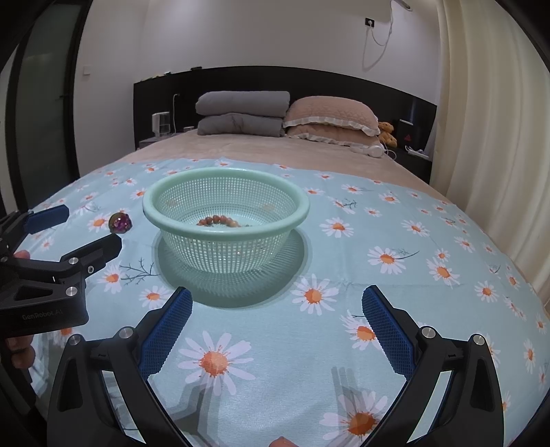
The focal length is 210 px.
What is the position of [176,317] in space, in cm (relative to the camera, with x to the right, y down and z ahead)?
(-4.4, 4.0, 8.2)

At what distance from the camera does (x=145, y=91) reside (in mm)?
1523

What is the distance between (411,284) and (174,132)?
2.035 m

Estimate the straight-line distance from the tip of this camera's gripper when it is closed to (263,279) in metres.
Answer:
0.113

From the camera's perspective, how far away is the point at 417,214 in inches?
16.58

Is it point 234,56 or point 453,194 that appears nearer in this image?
point 453,194

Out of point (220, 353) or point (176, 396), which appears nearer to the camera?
point (176, 396)

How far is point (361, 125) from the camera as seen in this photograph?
117.8cm

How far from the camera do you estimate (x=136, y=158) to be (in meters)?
0.733

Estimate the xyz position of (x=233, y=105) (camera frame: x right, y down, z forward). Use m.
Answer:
(-0.266, -0.814, 1.206)

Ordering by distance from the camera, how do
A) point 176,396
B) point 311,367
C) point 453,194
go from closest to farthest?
1. point 176,396
2. point 311,367
3. point 453,194

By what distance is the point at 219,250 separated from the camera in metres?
0.190

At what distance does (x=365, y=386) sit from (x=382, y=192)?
0.512m

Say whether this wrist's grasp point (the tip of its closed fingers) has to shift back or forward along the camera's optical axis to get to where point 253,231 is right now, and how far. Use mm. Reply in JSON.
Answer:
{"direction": "forward", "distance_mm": 50}

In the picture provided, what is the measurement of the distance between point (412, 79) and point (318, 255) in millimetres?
2064

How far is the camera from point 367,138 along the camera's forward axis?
1210mm

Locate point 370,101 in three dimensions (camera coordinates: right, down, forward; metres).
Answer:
(0.809, -1.072, 1.409)

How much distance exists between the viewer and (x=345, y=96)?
4.662 feet

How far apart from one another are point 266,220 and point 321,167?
410mm

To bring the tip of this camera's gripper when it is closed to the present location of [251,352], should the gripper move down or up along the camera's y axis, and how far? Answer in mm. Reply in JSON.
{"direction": "down", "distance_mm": 70}

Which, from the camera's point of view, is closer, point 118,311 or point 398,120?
point 118,311

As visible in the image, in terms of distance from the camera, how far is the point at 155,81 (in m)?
1.469

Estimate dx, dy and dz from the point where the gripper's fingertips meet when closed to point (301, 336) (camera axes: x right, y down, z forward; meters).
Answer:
(0.024, 0.065, 0.051)

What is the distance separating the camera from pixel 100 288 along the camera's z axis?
182mm

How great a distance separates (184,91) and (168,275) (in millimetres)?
1972

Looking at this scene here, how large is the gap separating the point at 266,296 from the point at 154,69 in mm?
2398

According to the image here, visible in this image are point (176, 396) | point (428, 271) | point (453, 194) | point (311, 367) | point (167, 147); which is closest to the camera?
point (176, 396)
